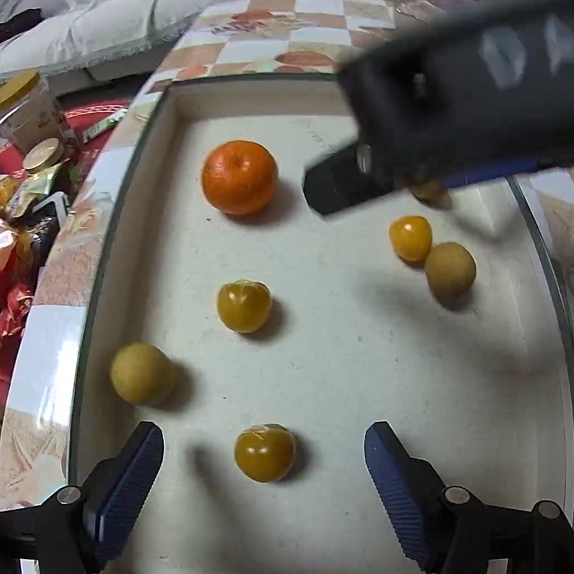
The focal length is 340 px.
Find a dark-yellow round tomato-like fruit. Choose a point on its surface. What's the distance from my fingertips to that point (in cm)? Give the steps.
Where the fingertips would meet: pixel (263, 425), depth ≈ 13.1 cm
Dark-yellow round tomato-like fruit: pixel (264, 452), depth ≈ 11.4 cm
Forward = object depth - fingertip depth = 11.4 - 13.1 = -1.7 cm
Right of the fingertips ≈ 0.0 cm
Down from the fingertips ≈ 0.6 cm
Straight-line distance = √(forward² + right² + down²) = √((-1.7)² + 0.0² + 0.6²) = 1.8 cm
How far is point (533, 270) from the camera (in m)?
0.131
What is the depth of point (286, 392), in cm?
14.0
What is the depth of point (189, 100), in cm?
19.1
